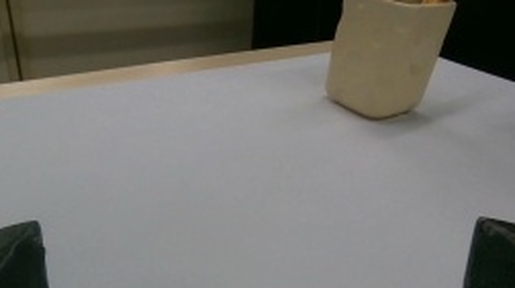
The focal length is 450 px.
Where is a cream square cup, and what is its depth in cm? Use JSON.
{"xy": [393, 29], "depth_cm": 39.0}
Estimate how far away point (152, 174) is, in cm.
32.9
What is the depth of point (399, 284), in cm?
25.3
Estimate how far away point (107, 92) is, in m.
0.447
